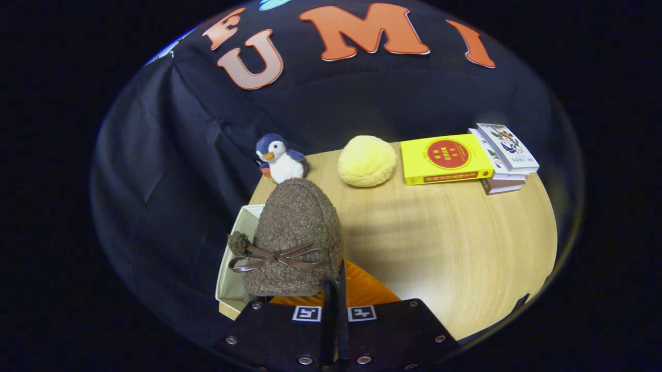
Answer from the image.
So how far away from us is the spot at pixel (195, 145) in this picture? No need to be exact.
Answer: 63 centimeters
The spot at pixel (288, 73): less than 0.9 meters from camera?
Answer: yes
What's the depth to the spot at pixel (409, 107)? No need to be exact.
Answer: 47 centimeters
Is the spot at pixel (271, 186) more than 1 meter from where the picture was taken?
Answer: no
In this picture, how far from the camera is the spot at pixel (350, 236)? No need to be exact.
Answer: 41 centimeters
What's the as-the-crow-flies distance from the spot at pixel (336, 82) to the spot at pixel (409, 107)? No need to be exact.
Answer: 26 centimeters
